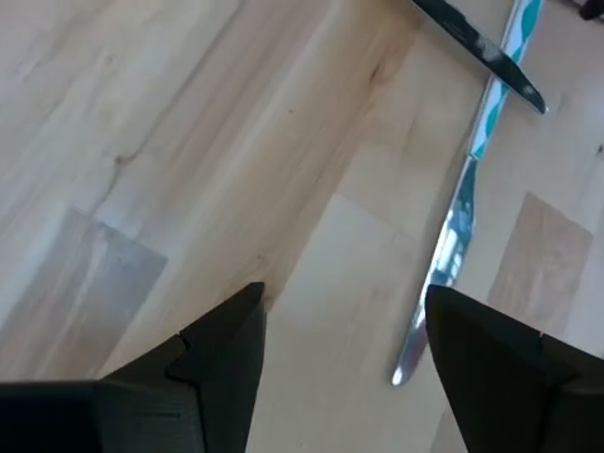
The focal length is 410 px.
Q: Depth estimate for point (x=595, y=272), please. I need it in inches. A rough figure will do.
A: 8 inches.
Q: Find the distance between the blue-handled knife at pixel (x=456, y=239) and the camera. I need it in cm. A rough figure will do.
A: 19 centimetres.
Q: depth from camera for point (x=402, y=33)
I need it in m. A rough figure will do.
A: 0.20 metres.
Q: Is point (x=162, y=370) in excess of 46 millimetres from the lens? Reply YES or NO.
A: YES.
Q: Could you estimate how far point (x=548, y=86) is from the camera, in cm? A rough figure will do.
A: 22 centimetres.
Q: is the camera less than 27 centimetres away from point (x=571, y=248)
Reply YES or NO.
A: YES.
